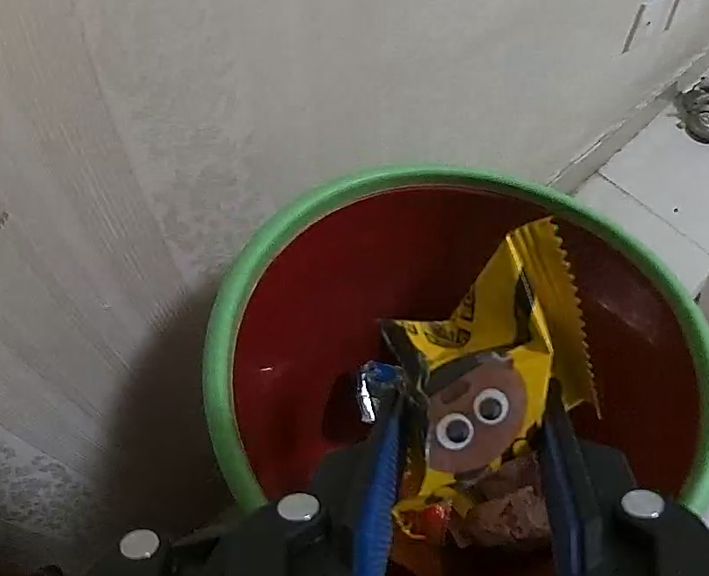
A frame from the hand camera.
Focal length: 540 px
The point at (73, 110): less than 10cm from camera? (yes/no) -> No
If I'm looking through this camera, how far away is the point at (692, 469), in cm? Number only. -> 19.0
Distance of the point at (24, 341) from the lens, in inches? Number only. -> 11.4
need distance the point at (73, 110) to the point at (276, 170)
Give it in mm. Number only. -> 164
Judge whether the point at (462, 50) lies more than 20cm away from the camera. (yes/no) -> Yes
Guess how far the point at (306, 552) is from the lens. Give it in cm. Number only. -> 7.7
